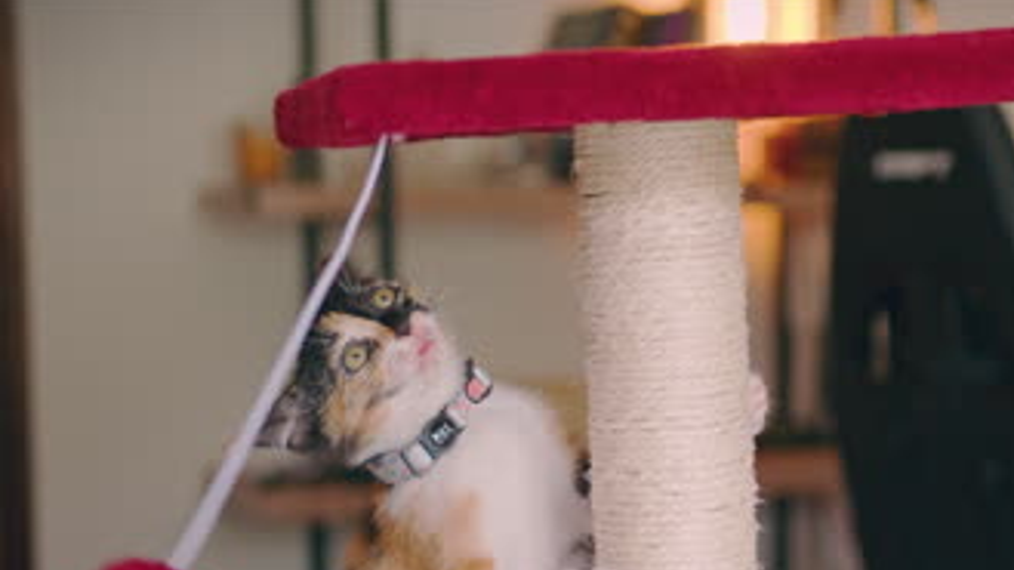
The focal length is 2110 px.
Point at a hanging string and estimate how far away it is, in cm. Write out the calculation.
Position in the image: (275, 380)
Endpoints: (180, 568), (392, 137)
Span in pixels = √((392 - 180)² + (568 - 137)²) = 480 px
True span ≈ 17.9 cm
Depth = focal length × true span / span in pixels = 2110 × 17.9 / 480 = 78.7 cm
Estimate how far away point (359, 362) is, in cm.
82.7
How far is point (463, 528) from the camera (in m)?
0.847
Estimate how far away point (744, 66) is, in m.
0.784
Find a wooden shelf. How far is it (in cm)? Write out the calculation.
Position in the image: (448, 201)
Endpoints: (201, 201), (830, 201)
Span in pixels = 830 - 201 = 629 px
True span ≈ 57.8 cm
Depth = focal length × true span / span in pixels = 2110 × 57.8 / 629 = 193.9 cm
